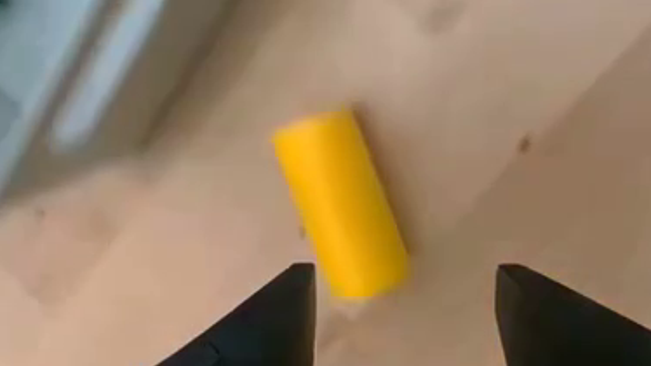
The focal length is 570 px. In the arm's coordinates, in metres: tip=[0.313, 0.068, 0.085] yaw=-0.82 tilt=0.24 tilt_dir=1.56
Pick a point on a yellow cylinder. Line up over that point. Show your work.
Yellow cylinder: pixel (340, 204)
Where the gripper would land: (425, 205)
Error right in the picture ≈ -0.026 m
Error up in the picture ≈ 0.004 m
Picture right, in the arm's axes = (cos(yaw), sin(yaw)) = (cos(-0.82), sin(-0.82)) = (0.682, -0.731)
Picture up, in the arm's axes = (-sin(yaw), cos(yaw)) = (0.731, 0.682)
Move = error right · picture right + error up · picture up = -0.026 · (0.682, -0.731) + 0.004 · (0.731, 0.682) = (-0.015, 0.022) m
Goal = tip + move = (0.313, 0.068) + (-0.015, 0.022) = (0.298, 0.090) m
Length of the move = √((-0.015)² + 0.022²) = 0.027 m
Lined up before the move (within 0.02 m)? 0.027 ≥ 0.02, so no
